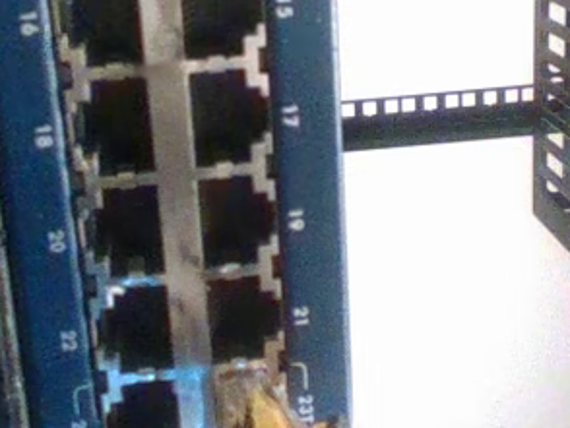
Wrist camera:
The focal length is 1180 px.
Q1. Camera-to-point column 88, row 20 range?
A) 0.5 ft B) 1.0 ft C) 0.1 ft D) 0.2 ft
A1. A

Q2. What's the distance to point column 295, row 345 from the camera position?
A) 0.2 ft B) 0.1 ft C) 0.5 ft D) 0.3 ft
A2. C

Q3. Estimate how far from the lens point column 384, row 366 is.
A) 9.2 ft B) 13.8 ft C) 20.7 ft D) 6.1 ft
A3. A

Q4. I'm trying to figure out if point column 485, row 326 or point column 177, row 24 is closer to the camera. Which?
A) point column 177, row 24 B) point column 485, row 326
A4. A

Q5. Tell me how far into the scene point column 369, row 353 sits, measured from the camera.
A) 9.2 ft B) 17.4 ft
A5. A

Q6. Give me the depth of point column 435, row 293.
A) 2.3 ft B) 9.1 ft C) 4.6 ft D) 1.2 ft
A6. B

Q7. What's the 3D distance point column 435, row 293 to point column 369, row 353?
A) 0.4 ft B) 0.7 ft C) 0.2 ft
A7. B

